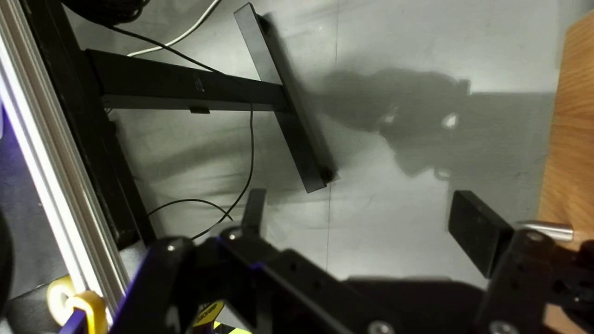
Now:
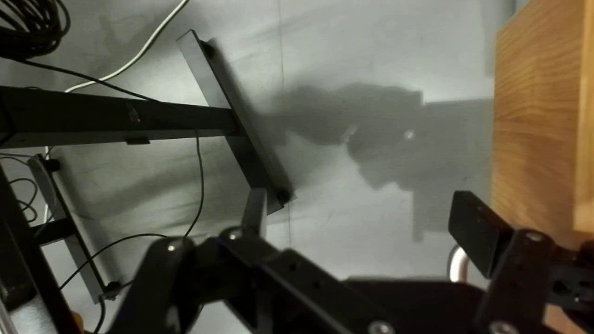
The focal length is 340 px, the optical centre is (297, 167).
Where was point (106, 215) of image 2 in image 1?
[155, 178]
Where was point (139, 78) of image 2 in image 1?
[194, 48]
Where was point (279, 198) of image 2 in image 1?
[322, 177]
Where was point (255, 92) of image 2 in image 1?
[306, 70]
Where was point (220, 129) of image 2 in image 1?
[271, 104]
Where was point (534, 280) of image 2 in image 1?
on the gripper
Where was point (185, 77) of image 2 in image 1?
[239, 50]
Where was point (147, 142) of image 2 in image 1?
[208, 112]
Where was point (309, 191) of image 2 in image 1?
[351, 173]
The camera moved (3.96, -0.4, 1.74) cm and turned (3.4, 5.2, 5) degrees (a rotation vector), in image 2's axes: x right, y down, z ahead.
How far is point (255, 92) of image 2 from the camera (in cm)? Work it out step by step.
In image 1: (306, 70)
Lens distortion: small
Without the rotation = (306, 70) rotated by (-3.4, -5.2, -5) degrees = (268, 92)
Parallax in x = 268 - 255 = 13 px
Pixels from centre = 268 - 297 = -29 px
Depth = (focal length * move right - pixels from centre * move ahead) / parallax = (340 * 3.96 - (-29) * 1.74) / 13 = (1346.4 - (-50.46)) / 13 = 1396.86 / 13 = 107.5 cm
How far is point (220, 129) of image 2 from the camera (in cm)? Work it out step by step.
In image 1: (271, 104)
Lens distortion: small
Without the rotation = (271, 104) rotated by (-3.4, -5.2, -5) degrees = (236, 128)
Parallax in x = 236 - 220 = 16 px
Pixels from centre = 236 - 297 = -61 px
Depth = (focal length * move right - pixels from centre * move ahead) / parallax = (340 * 3.96 - (-61) * 1.74) / 16 = (1346.4 - (-106.14)) / 16 = 1452.54 / 16 = 90.8 cm
